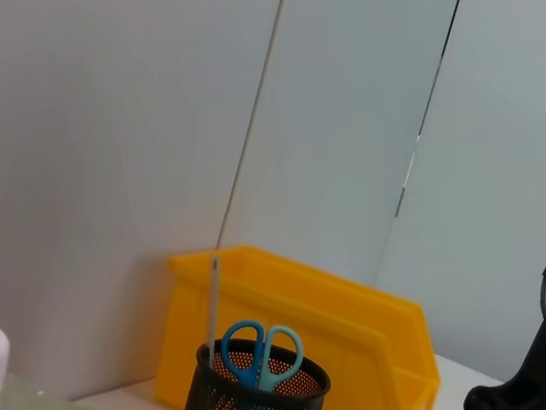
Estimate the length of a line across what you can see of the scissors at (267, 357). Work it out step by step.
Physical size ≈ 5.1 cm
Endpoints: (221, 349), (300, 363)
Size in pixels = √((300 - 221)² + (363 - 349)²) = 80 px
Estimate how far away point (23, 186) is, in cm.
42.7
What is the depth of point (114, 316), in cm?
53.1
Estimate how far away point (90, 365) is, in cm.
52.4
